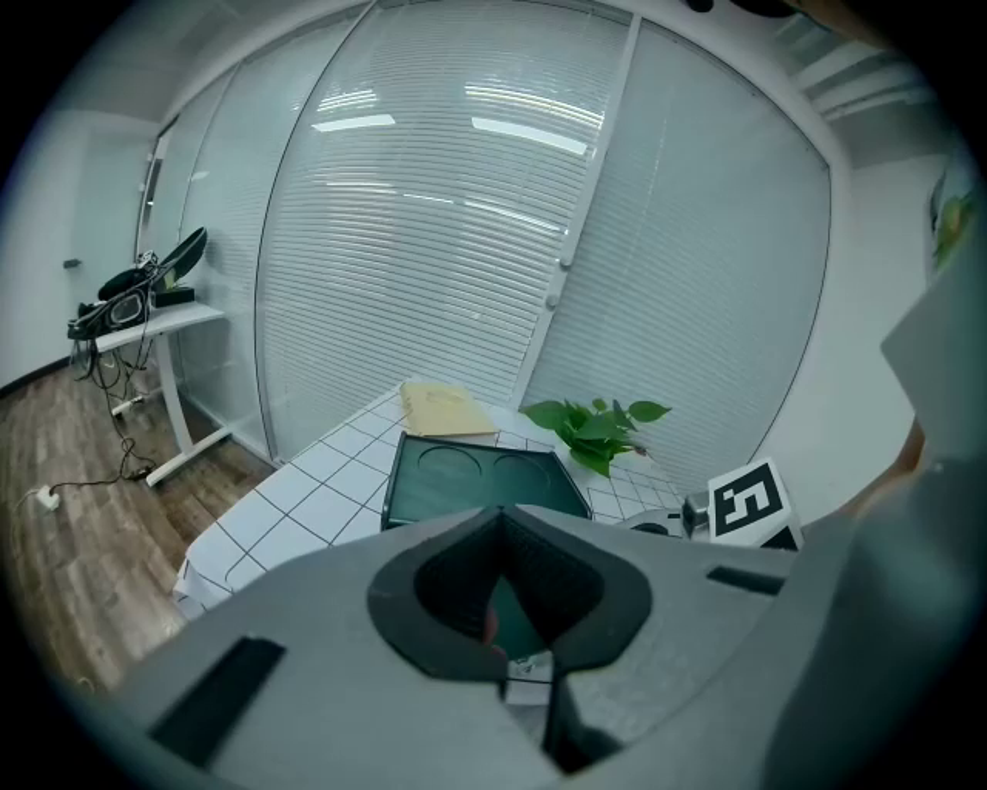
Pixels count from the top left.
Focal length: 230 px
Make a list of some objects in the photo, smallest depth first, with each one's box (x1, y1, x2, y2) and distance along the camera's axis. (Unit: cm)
- dark green tray: [381, 434, 591, 531]; 26.6 cm
- green leafy plant: [521, 398, 671, 477]; 35.5 cm
- yellow folder: [401, 383, 498, 437]; 45.8 cm

